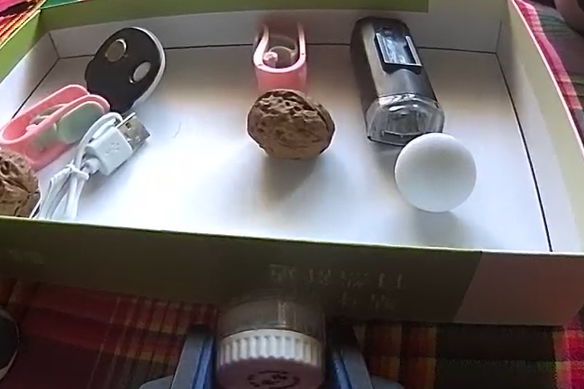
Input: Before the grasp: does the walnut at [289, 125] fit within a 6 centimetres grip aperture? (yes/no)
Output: yes
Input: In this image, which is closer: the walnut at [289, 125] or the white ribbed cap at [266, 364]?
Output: The white ribbed cap is the nearer one.
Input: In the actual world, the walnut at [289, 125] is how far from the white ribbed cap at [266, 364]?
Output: I get 8.5 centimetres.
